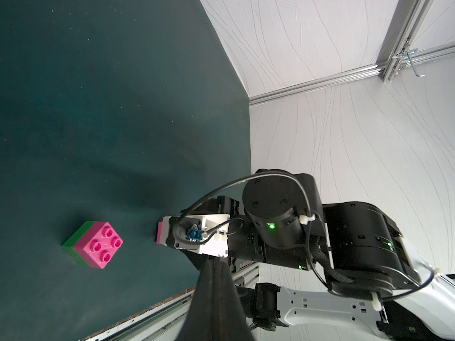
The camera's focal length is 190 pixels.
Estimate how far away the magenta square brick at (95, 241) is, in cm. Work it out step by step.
Real size ≈ 3.6 cm
Endpoints: (86, 232), (112, 257)
Size in the image = sqrt((112 - 86)^2 + (257 - 232)^2) = 36 px
Distance = focal length * real size / size in the image = 190 * 3.6 / 36 = 19.0 cm
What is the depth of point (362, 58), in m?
0.749
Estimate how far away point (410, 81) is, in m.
0.742
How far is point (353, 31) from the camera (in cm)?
65.2
